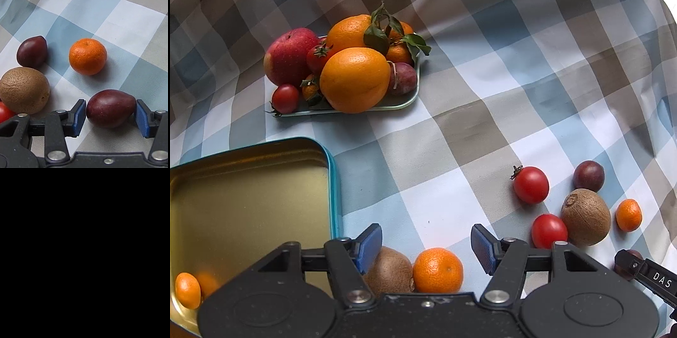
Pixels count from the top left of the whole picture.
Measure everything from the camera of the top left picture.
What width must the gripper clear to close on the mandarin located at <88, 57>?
~3.6 centimeters.
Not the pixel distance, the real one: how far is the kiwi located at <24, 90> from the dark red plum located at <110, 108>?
~8.4 centimeters.
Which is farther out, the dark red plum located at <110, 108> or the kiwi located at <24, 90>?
The kiwi.
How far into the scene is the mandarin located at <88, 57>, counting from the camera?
~15.7 centimeters.
